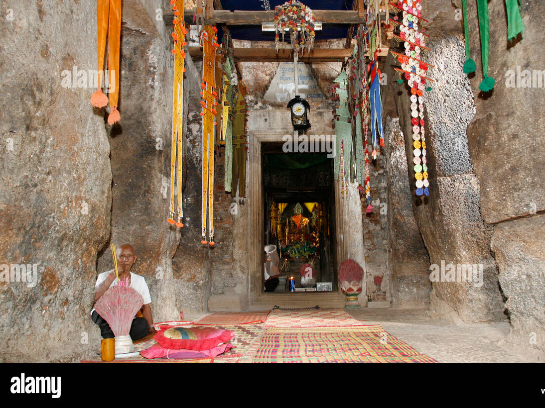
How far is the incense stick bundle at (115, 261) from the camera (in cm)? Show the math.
Opposite edges: (112, 243), (117, 278)
Actual size ≈ 26.3 cm
Apparent size = √((117 - 112)² + (278 - 243)²) = 35 px
Focal length ≈ 430 px
Distance = focal length × actual size / apparent size = 430 × 26.3 / 35 = 323.1 cm
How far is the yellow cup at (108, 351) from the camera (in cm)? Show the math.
Opposite edges: (107, 338), (108, 361)
Actual size ≈ 14.1 cm
Apparent size = √((108 - 107)² + (361 - 338)²) = 23 px
Distance = focal length × actual size / apparent size = 430 × 14.1 / 23 = 263.6 cm
